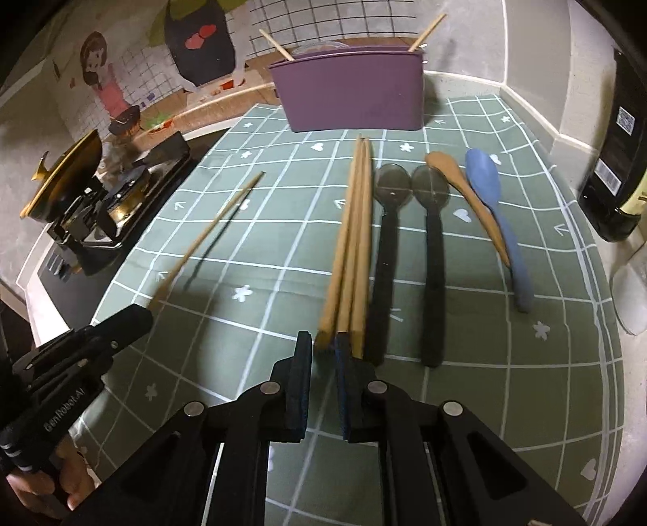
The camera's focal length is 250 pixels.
Give the depth of the spot at <426, 382> relative to the camera. [inches] Reply in plain English.
Answer:
Depth: 4.4 inches.
The purple holder at <348, 93> is how far from the camera (inches)? Reply in plain English.
Answer:
About 9.3 inches from the camera.
depth from camera for the spot at <407, 276>
[inches] Reply in plain English.
Answer:
It's 5.8 inches away.
